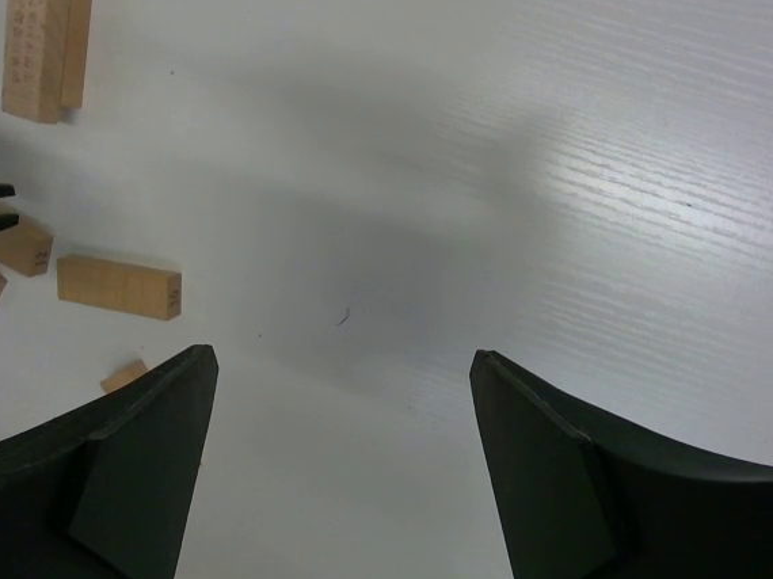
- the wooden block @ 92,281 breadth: 2.7 centimeters.
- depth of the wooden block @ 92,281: 30.1 centimeters.
